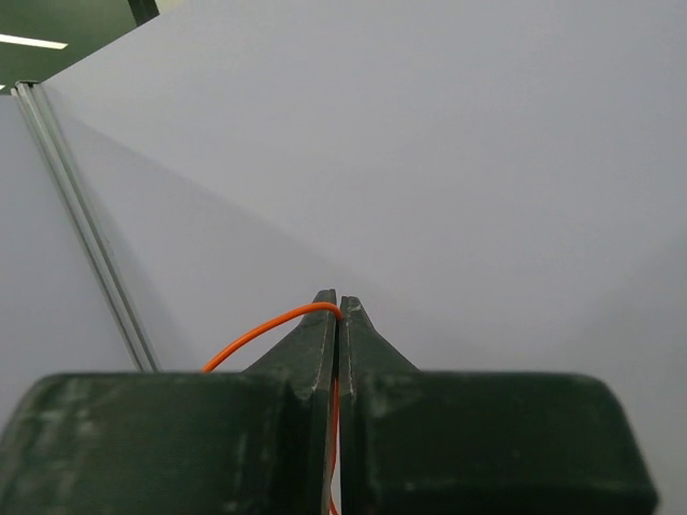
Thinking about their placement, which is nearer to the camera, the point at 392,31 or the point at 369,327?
the point at 369,327

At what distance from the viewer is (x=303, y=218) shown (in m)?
0.556

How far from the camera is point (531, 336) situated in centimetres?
48.2

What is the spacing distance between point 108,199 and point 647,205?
74.1cm

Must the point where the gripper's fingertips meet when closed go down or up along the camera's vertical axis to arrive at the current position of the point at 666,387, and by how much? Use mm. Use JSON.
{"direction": "down", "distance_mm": 121}

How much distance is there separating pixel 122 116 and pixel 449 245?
1.687ft

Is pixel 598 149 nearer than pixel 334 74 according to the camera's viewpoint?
Yes

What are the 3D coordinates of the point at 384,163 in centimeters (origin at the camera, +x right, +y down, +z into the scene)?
(4.6, -10.9, 49.2)

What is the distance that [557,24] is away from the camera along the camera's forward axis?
38.8 centimetres

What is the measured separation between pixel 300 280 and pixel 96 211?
1.300 feet

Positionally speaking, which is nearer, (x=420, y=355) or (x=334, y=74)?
(x=334, y=74)

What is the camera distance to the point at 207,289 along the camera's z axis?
661 mm

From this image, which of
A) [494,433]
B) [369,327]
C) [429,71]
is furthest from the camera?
[429,71]

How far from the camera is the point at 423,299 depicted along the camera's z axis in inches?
20.59

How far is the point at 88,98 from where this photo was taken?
642 mm

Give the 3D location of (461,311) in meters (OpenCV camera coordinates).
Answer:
(0.140, 0.066, 0.508)

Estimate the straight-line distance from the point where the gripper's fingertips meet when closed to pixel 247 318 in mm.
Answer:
525

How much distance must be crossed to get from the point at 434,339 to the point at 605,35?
1.196ft

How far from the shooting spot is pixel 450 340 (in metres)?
0.525

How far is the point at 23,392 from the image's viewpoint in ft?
1.965

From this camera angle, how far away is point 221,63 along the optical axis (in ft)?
1.763

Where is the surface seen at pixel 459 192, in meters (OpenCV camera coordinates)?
(0.128, -0.072, 0.468)

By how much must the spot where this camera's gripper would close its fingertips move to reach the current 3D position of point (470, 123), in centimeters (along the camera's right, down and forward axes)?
(13.5, -15.9, 29.3)

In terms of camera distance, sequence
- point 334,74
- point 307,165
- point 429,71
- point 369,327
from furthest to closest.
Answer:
1. point 307,165
2. point 334,74
3. point 429,71
4. point 369,327

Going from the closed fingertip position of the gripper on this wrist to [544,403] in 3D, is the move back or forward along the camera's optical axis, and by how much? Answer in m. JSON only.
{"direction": "back", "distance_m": 0.117}

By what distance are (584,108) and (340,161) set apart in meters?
0.262
